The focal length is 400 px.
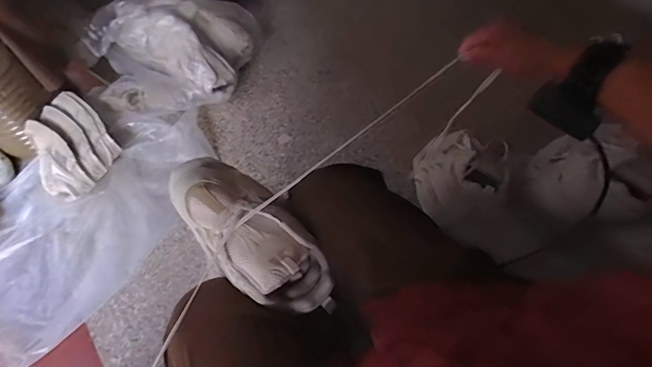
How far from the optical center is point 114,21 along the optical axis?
1.096m

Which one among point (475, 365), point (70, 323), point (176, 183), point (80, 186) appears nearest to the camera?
point (475, 365)

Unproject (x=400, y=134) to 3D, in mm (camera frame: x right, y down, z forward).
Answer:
(195, -128, 1051)

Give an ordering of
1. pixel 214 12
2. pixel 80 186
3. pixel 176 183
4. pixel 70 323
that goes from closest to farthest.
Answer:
pixel 176 183 → pixel 70 323 → pixel 80 186 → pixel 214 12

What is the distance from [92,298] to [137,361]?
7.40 inches

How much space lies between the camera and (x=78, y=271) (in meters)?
0.943

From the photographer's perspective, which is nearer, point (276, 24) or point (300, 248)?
point (300, 248)

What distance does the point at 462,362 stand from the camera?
0.298m

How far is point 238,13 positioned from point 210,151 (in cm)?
44.3

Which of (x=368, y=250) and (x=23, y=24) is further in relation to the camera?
(x=23, y=24)

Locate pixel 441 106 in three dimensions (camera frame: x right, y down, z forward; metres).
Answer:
(0.300, -0.201, 1.039)

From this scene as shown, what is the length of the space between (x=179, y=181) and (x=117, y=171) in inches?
24.96

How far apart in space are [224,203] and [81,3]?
4.625 feet

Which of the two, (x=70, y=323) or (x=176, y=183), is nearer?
(x=176, y=183)

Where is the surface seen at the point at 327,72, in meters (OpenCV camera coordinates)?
(0.005, -0.330, 1.187)

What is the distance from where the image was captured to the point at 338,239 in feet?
1.620

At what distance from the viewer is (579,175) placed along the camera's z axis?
67.1cm

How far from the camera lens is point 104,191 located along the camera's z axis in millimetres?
1042

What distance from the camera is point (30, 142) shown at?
100.4 centimetres

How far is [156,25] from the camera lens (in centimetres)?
109.5

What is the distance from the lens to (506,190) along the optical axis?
0.727 meters

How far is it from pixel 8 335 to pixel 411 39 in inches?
54.43

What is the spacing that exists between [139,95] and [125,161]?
0.202 m
